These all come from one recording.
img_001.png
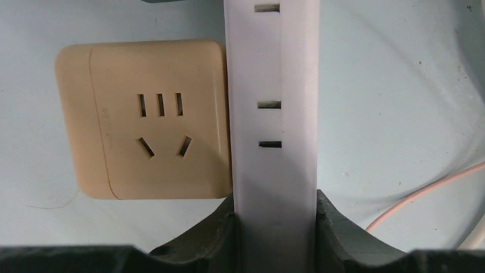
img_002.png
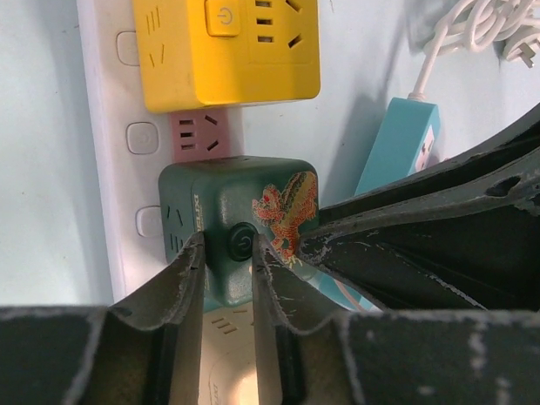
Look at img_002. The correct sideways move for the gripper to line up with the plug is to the right.
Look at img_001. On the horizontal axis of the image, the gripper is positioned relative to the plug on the right.
